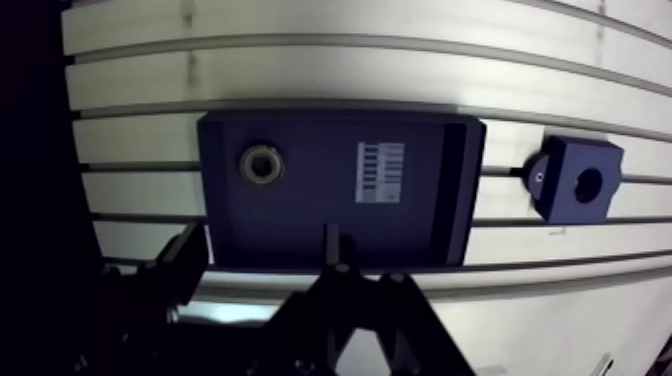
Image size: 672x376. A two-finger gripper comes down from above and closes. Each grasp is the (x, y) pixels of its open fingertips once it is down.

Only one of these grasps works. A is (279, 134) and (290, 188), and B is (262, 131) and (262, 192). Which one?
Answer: B

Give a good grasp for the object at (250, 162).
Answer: [[232, 148], [297, 179]]

